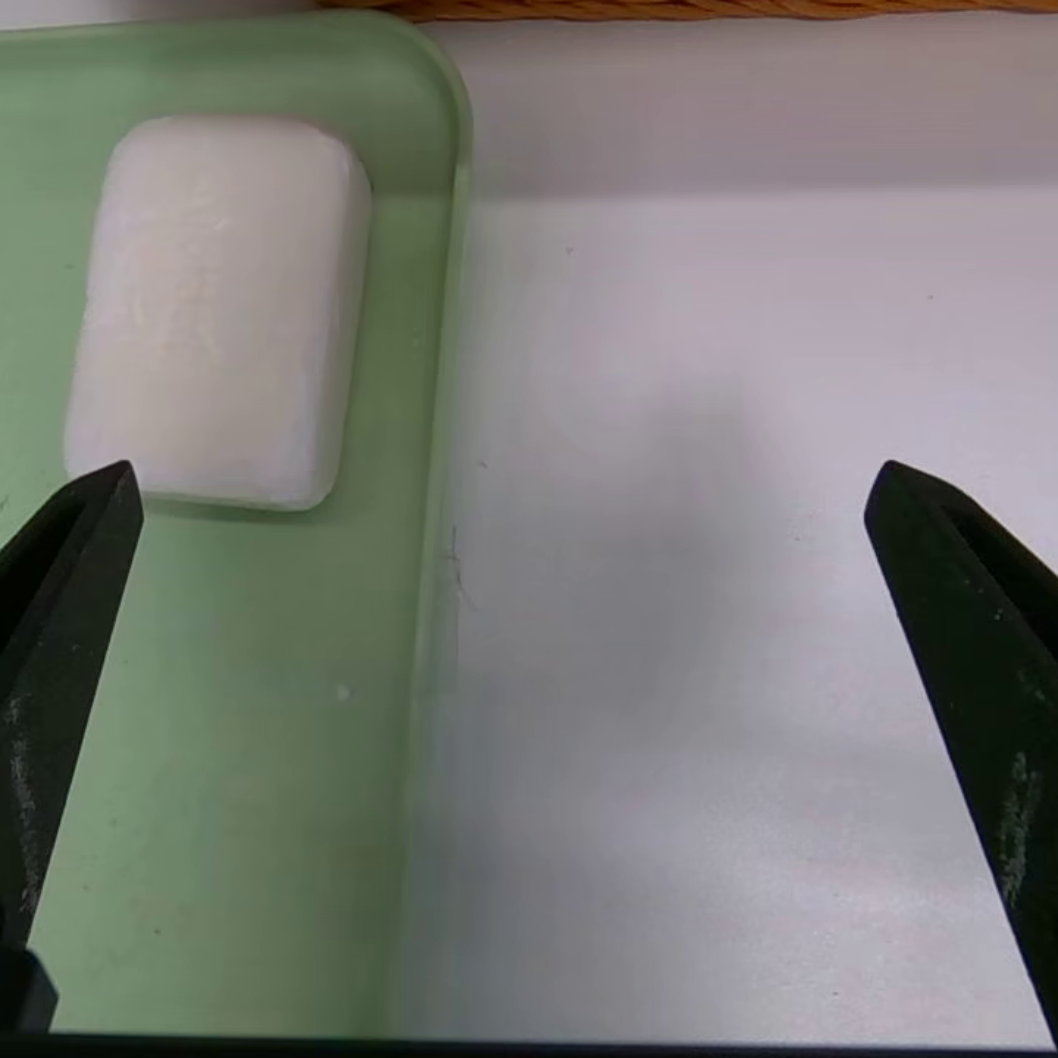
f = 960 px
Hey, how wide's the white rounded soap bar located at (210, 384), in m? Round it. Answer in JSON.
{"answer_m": 0.06}

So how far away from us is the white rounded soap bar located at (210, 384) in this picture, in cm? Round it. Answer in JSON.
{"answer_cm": 20}

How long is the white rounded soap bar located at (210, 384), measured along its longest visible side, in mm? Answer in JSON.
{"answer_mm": 85}

